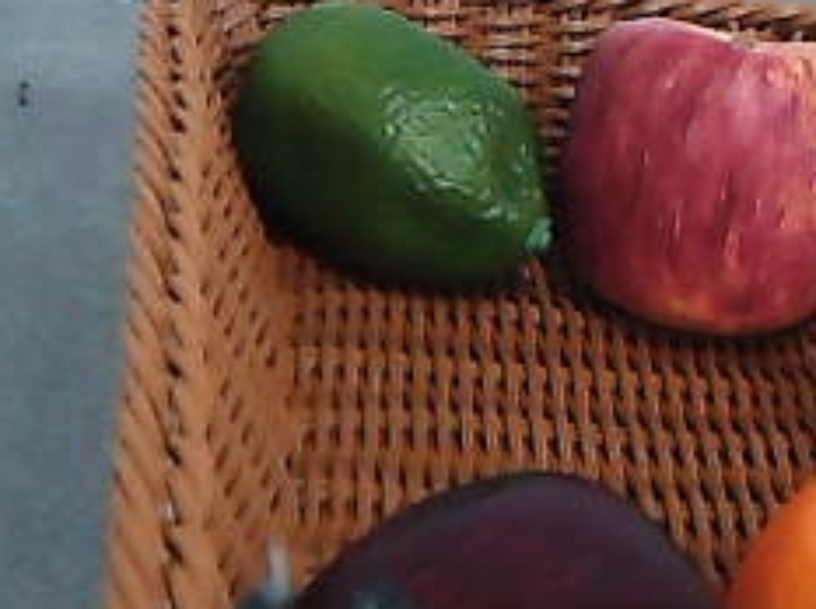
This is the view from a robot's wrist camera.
Looking from the camera, where would a wedge on the dark red apple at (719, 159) stop it from drifting sideways into the green fruit at (390, 152), left or right? Format: JSON
Answer: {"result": "left"}
Which direction, right or left, must x grow across the image so that the green fruit at (390, 152) gets a larger x than the dark red apple? Format: JSON
Answer: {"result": "left"}
